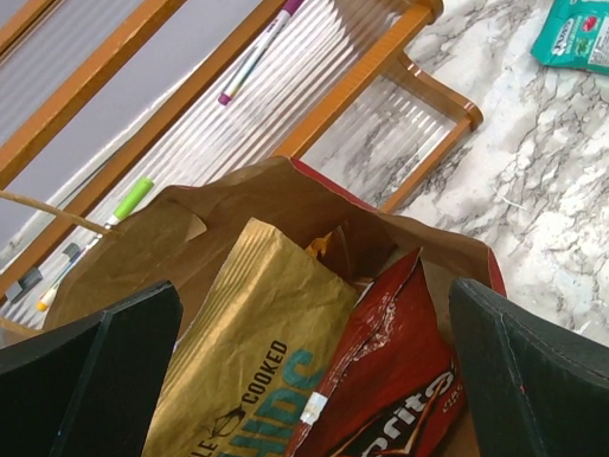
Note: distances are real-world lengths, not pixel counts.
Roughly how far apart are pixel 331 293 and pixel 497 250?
22.9 cm

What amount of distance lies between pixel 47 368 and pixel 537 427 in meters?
0.09

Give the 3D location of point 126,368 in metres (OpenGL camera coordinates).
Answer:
(-0.043, -0.034, -0.113)

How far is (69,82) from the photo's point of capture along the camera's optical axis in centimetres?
27.4

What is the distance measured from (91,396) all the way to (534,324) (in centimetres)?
9.5

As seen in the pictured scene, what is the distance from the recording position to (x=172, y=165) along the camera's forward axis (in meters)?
0.41

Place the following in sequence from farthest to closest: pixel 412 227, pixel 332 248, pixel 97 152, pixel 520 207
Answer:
pixel 97 152, pixel 520 207, pixel 332 248, pixel 412 227

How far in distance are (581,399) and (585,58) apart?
492 millimetres

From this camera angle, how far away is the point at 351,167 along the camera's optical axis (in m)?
0.52

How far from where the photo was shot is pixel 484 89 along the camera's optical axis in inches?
19.65

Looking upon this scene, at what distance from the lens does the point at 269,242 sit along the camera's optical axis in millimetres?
250

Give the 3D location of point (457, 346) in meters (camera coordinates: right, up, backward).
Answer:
(0.047, -0.036, -0.139)

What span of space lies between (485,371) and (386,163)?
0.41m

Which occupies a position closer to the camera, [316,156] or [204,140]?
[204,140]

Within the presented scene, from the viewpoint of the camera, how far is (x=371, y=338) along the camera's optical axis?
237 millimetres

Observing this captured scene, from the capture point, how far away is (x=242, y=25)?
16.67 inches

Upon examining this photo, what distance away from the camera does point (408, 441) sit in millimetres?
297

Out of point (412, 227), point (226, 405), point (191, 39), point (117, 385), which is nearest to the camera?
point (117, 385)

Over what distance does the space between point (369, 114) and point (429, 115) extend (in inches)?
2.77

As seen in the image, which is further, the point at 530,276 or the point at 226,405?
the point at 530,276

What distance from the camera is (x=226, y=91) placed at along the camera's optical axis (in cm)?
40.3

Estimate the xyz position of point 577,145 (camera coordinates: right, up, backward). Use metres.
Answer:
(0.273, 0.084, -0.445)

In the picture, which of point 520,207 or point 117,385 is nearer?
point 117,385
